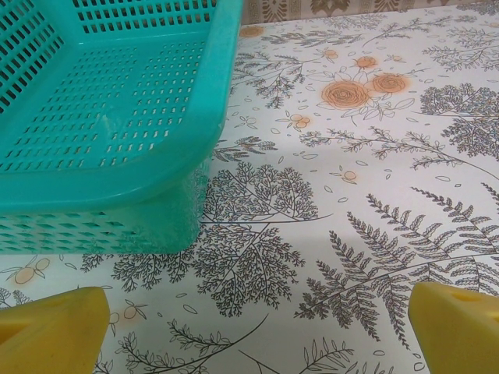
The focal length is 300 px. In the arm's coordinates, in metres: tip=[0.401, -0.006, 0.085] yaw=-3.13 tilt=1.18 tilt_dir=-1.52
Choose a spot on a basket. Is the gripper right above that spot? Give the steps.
Basket: at (117, 117)
Where the gripper would land: (271, 352)
Gap right in the image ~ -0.130 m
Gap up in the image ~ 0.194 m
Image right, in the arm's axes = (cos(yaw), sin(yaw)) = (cos(-3.13), sin(-3.13)) = (-1.000, -0.012)
Image up, in the arm's axes = (-sin(yaw), cos(yaw)) = (0.012, -1.000)
Move = gap right * image right + gap up * image up = -0.130 * (-1.000, -0.012) + 0.194 * (0.012, -1.000) = (0.132, -0.192) m
New position = tip + move = (0.401, -0.006) + (0.132, -0.192) = (0.533, -0.198) m
Length of the move = sqrt(0.132**2 + (-0.192)**2) = 0.233 m
Lined up (within 0.02 m)? 0.233 >= 0.02, so no
